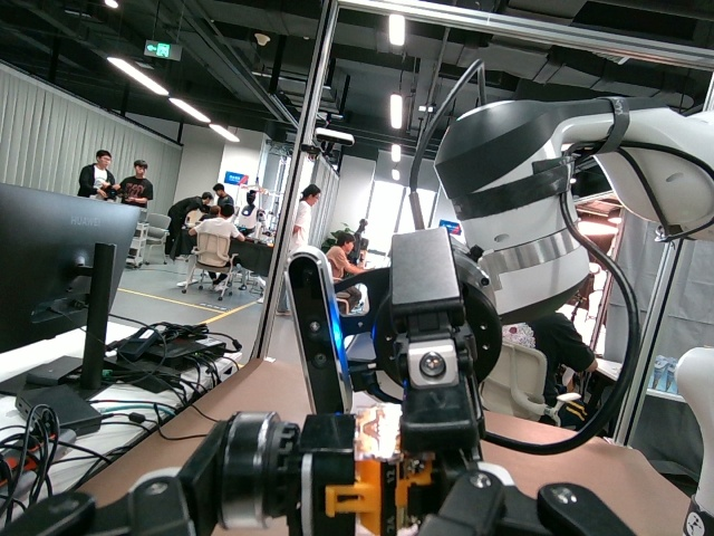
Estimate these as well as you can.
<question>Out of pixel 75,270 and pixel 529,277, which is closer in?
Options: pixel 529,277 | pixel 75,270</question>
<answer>pixel 529,277</answer>
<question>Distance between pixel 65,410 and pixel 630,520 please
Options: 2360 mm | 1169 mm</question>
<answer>1169 mm</answer>
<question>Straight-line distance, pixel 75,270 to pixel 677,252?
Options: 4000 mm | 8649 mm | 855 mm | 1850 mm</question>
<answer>1850 mm</answer>
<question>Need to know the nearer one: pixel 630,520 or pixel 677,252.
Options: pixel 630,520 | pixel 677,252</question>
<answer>pixel 630,520</answer>
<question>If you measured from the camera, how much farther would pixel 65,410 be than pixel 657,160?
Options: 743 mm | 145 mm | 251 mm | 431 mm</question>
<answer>431 mm</answer>
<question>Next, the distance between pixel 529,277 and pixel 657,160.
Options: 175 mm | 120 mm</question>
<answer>175 mm</answer>
